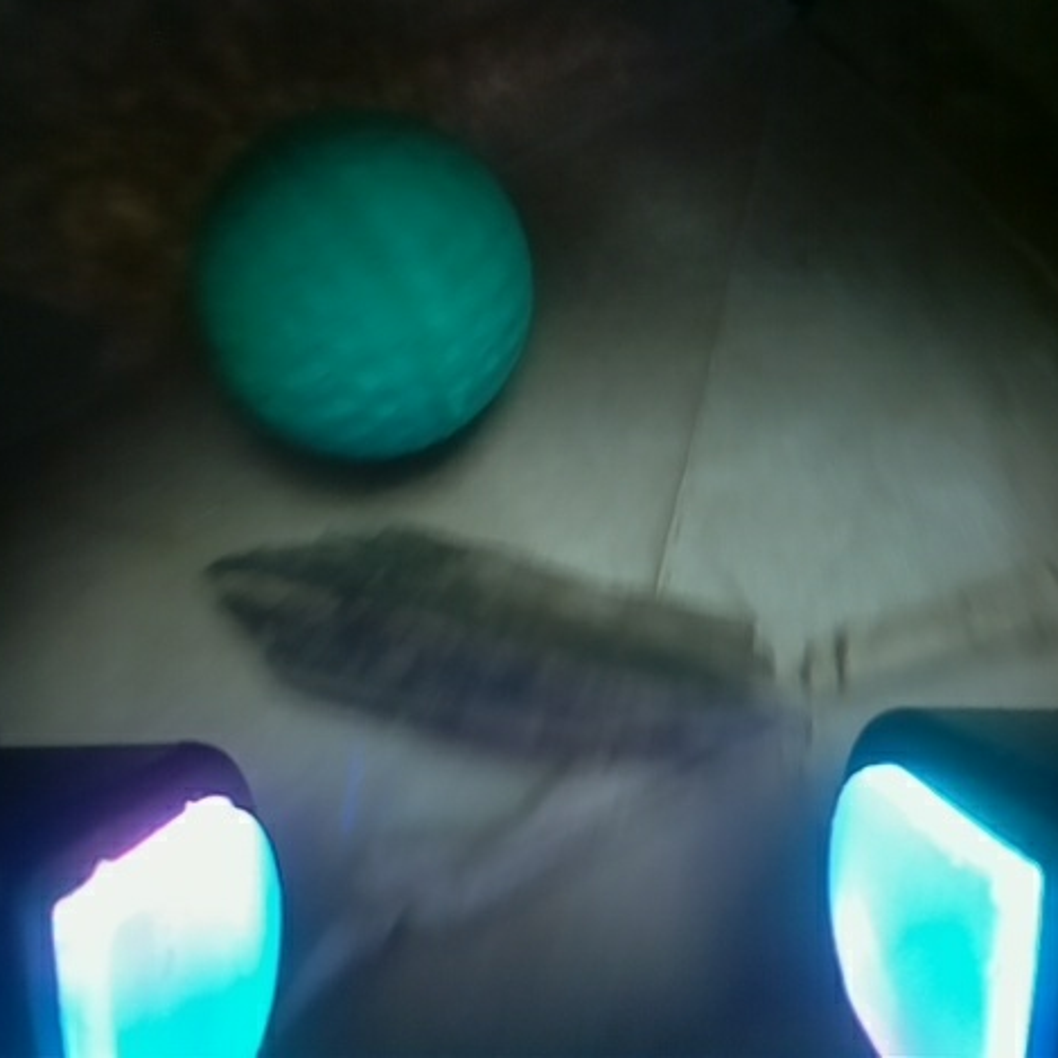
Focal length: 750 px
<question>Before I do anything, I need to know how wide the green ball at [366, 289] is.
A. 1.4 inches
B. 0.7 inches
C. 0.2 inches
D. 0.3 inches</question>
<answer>A</answer>
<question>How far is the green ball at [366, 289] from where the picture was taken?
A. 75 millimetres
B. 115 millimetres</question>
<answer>A</answer>
